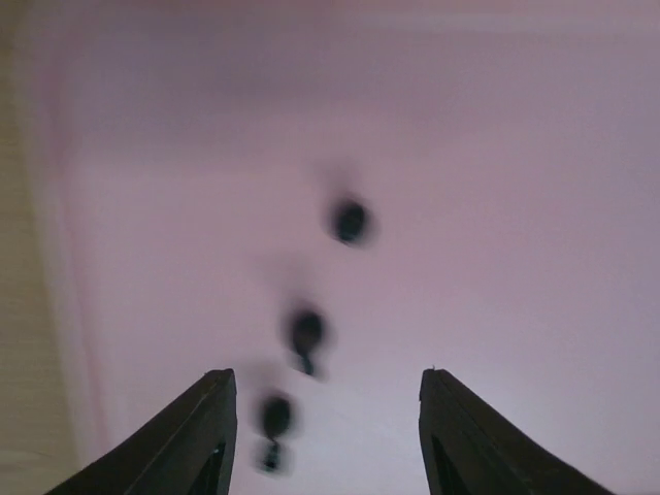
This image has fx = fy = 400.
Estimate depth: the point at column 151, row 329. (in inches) Approximately 6.2 in.
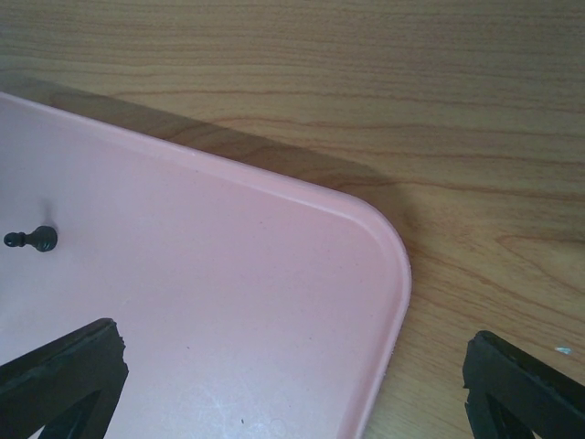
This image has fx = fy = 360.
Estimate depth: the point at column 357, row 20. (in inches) Approximately 6.1 in.
